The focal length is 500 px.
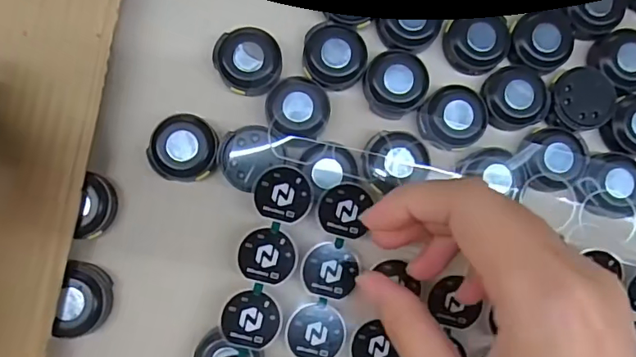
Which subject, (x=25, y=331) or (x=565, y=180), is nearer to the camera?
(x=25, y=331)

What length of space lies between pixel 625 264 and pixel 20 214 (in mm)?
264

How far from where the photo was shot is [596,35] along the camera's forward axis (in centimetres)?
24.1

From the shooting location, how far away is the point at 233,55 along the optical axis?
22.3cm

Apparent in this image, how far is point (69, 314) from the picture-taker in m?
0.209

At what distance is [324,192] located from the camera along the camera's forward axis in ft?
0.720

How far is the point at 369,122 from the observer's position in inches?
9.43

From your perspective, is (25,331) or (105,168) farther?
(105,168)

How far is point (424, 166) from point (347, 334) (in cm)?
8.2

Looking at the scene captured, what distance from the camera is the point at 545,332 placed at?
136 millimetres

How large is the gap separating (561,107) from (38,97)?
235 mm

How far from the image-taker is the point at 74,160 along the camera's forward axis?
0.212 m

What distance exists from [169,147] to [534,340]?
15.9 cm

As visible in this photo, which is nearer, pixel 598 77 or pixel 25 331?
pixel 25 331

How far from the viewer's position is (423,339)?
17.2 centimetres

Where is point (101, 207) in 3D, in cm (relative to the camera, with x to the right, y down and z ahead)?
(-9.5, 1.3, 21.9)

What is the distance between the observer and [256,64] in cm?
22.4

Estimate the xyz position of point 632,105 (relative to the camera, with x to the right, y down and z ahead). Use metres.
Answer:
(0.149, -0.035, 0.236)

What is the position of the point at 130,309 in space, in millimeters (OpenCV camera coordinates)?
(-84, 59, 224)

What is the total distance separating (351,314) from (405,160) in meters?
0.073

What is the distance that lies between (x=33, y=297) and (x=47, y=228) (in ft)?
0.094
